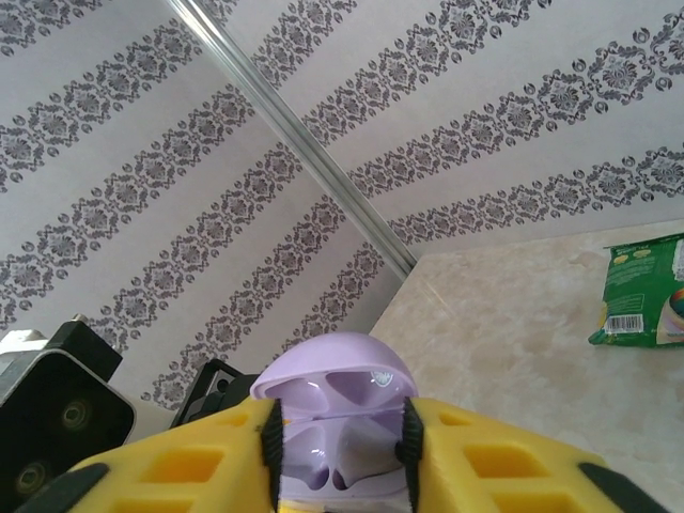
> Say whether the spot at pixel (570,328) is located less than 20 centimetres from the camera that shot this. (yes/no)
No
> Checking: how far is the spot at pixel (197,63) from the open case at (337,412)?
Approx. 77.7 centimetres
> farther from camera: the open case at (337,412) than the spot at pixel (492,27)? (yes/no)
No
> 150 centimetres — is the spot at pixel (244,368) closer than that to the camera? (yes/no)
Yes
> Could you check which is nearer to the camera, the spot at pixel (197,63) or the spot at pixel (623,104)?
The spot at pixel (623,104)
